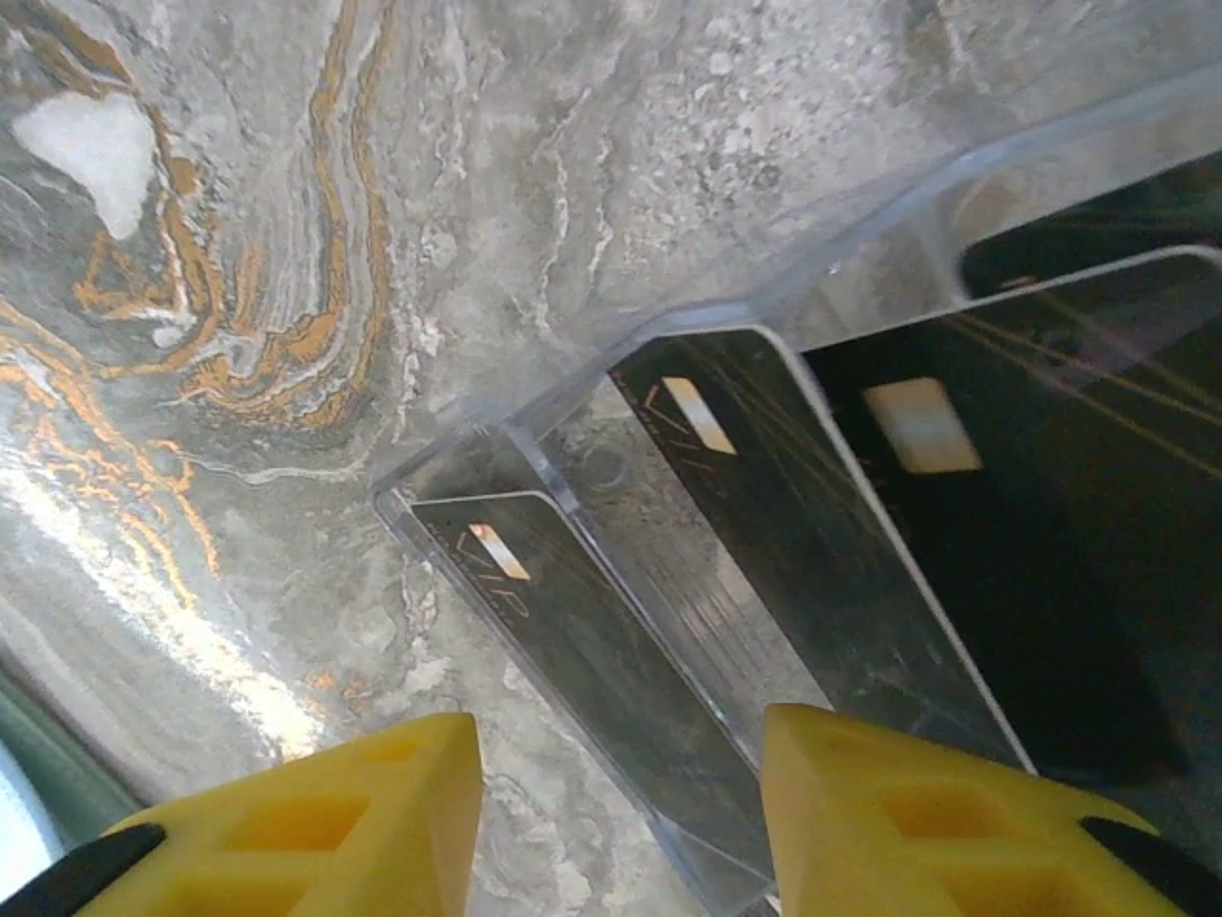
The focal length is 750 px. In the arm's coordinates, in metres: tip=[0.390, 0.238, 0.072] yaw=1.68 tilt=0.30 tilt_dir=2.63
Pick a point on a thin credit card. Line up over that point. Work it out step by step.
Thin credit card: at (722, 409)
Where the gripper would land: (570, 588)
Offset right in the image: about 0.012 m
Offset up in the image: about 0.042 m
Image right, in the arm's axes = (cos(yaw), sin(yaw)) = (cos(1.68), sin(1.68)) = (-0.109, 0.994)
Image up, in the arm's axes = (-sin(yaw), cos(yaw)) = (-0.994, -0.109)
Move = offset right * image right + offset up * image up = 0.012 * (-0.109, 0.994) + 0.042 * (-0.994, -0.109) = (-0.043, 0.007) m
New position = tip + move = (0.390, 0.238) + (-0.043, 0.007) = (0.347, 0.245) m
Length of the move = sqrt((-0.043)^2 + 0.007^2) = 0.044 m
Lined up to begin with (within 0.02 m)? 0.044 >= 0.02, so no
